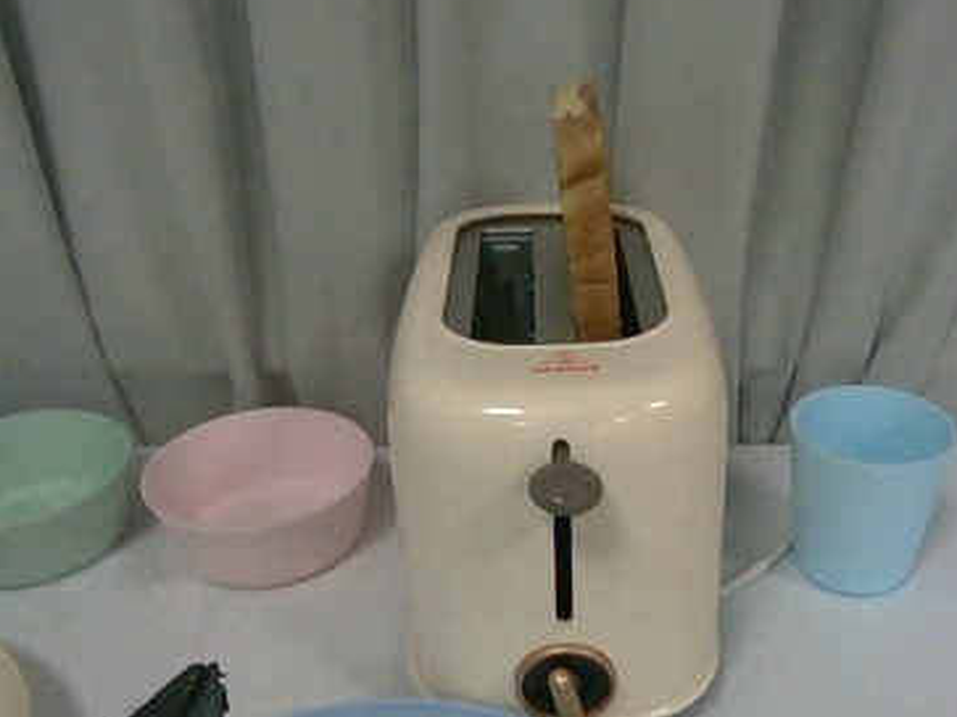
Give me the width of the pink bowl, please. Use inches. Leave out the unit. 4.3
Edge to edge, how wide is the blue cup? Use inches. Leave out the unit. 2.6
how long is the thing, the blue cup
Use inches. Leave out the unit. 4.0
